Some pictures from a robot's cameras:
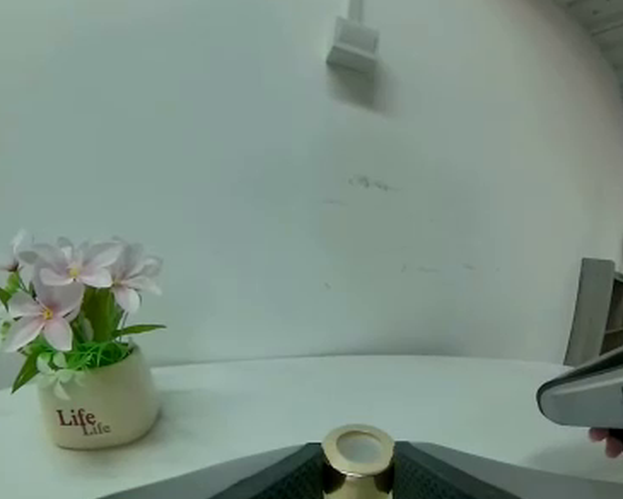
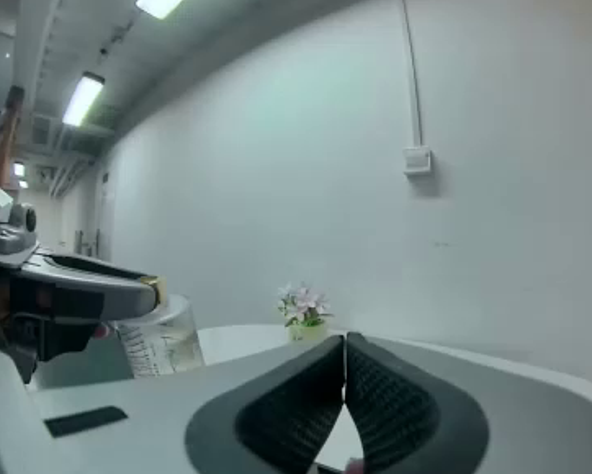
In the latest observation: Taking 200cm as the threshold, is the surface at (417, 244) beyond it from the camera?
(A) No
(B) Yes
A

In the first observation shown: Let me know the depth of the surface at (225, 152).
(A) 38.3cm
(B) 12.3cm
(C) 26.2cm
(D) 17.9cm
A

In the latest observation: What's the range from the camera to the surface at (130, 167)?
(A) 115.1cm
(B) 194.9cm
B

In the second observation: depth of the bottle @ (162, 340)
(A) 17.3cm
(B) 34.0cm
A

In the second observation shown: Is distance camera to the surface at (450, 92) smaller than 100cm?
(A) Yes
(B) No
A

